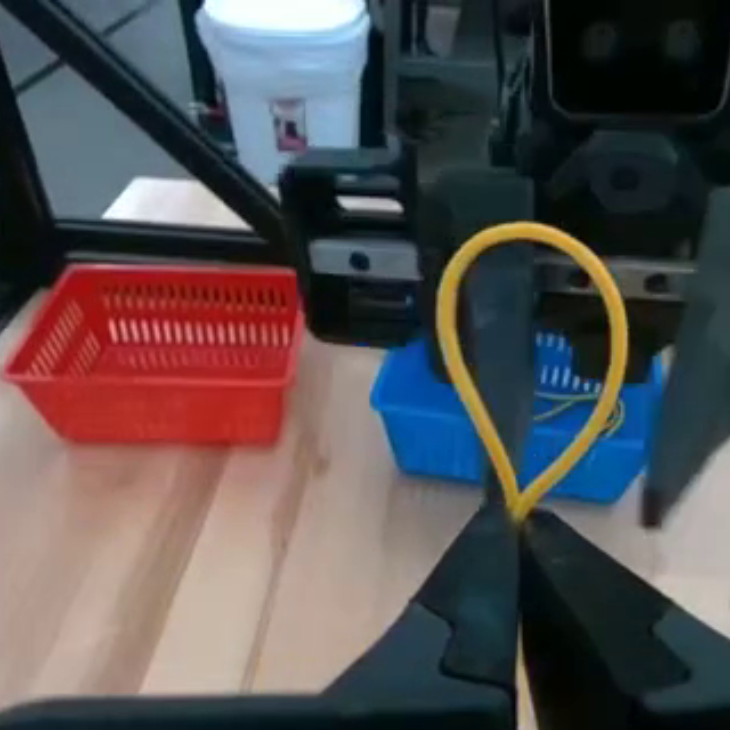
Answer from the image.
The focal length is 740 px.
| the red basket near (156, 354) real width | 16.1 centimetres. |
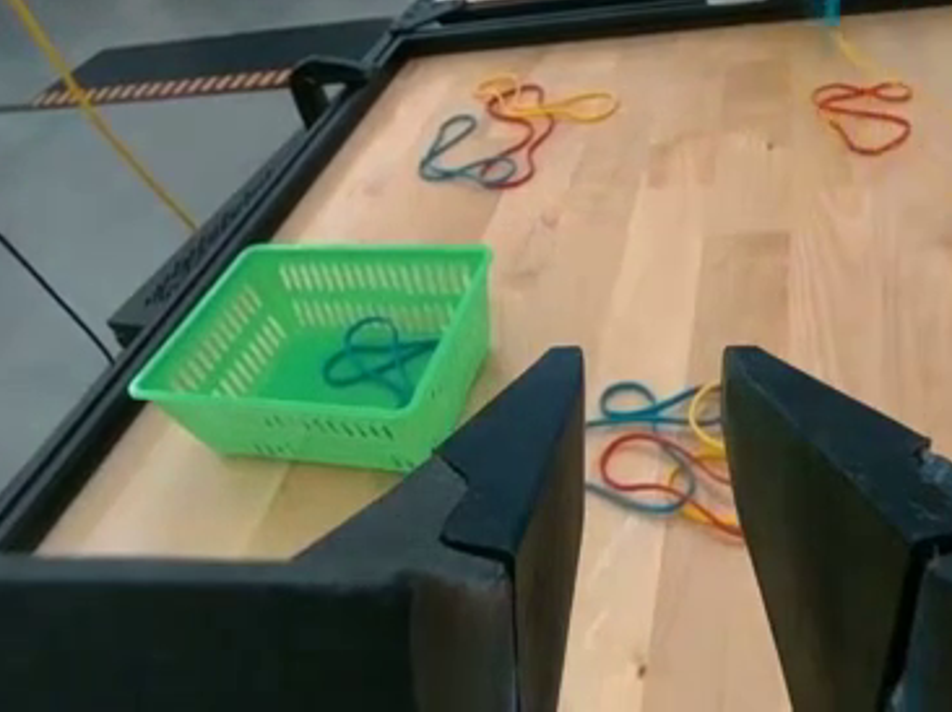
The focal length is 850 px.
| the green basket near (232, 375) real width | 15.9 centimetres. |
